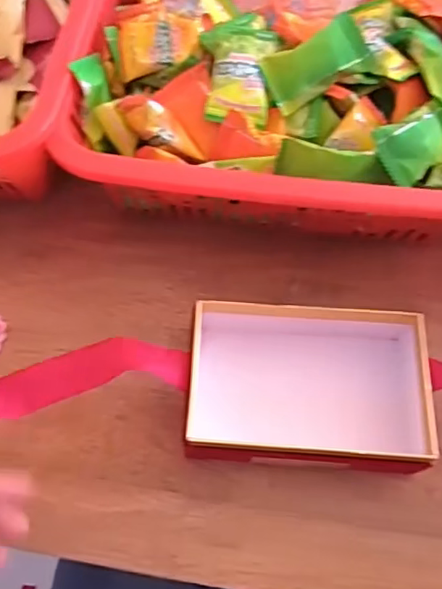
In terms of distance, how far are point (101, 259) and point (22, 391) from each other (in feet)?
0.419

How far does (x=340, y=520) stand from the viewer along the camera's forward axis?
34.1 centimetres

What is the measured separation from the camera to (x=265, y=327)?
0.392m

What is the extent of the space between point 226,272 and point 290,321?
2.28 inches

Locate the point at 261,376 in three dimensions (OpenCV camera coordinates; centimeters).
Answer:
(2.6, 5.4, 38.3)

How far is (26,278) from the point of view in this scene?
16.04 inches

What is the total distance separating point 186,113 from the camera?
34.8cm

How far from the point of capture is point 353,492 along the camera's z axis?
344 mm

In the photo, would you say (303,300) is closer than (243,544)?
No

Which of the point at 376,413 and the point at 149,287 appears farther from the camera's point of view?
the point at 149,287

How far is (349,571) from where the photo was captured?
1.094 feet

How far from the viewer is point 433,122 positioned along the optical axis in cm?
34.5

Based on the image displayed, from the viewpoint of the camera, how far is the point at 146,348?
32.9 centimetres

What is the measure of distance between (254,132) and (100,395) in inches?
7.59

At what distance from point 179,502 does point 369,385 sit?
140 mm

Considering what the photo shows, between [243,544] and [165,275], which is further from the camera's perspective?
[165,275]

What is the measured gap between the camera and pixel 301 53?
0.346 metres

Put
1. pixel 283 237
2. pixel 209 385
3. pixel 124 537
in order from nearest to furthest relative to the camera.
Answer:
1. pixel 124 537
2. pixel 209 385
3. pixel 283 237

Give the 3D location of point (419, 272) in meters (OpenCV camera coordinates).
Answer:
(0.137, -0.016, 0.406)

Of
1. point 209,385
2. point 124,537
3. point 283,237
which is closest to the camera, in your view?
point 124,537

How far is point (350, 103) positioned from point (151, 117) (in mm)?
121

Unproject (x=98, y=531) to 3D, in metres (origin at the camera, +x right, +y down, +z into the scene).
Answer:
(-0.073, 0.140, 0.341)

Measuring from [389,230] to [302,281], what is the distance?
0.223 ft
